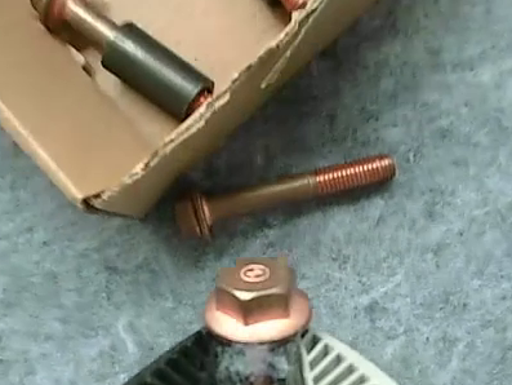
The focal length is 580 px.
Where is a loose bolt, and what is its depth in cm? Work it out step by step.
Pixel: (284, 191)
Endpoints: (176, 220), (395, 174)
Span in the image = √((395 − 176)² + (220 − 174)²) = 224 px
True span ≈ 7.5 cm
Depth = focal length × true span / span in the image = 580 × 7.5 / 224 = 19.4 cm
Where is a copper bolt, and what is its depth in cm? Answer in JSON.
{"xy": [257, 304], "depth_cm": 11.4}
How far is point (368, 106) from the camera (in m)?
0.203
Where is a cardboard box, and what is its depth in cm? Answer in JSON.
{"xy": [7, 106], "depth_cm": 15.5}
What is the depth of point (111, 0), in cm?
20.6
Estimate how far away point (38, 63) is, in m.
0.182
